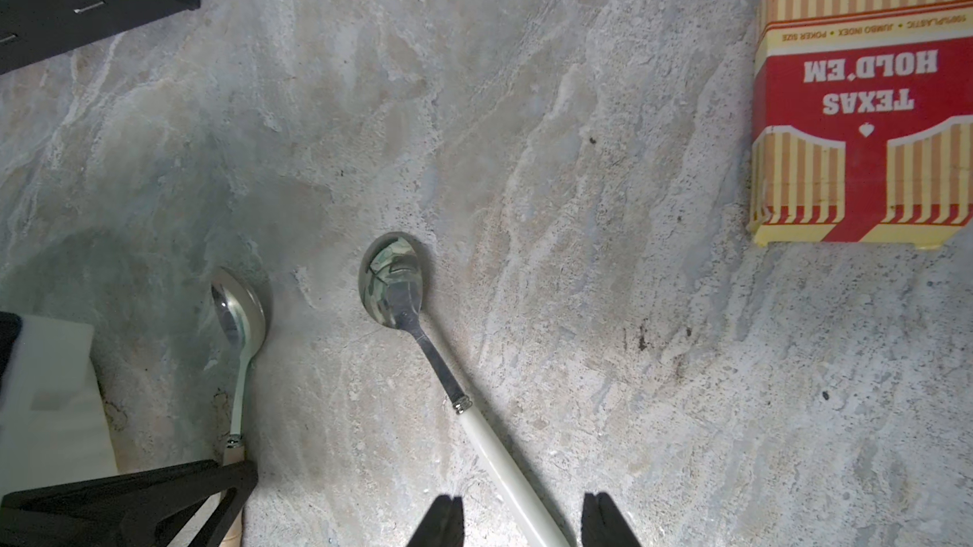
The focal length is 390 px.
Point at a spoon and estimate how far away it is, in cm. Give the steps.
Pixel: (392, 280)
Opposite edges: (372, 244), (522, 531)
Apparent size = √((522 - 372)² + (531 - 244)²) = 324 px
Physical size ≈ 15.1 cm
Depth = focal length · physical size / apparent size = 390 · 15.1 / 324 = 18.2 cm
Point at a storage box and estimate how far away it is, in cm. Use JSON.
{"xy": [866, 63], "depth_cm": 13.6}
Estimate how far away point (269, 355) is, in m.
0.220
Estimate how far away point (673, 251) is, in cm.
17.0
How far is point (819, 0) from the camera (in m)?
0.140
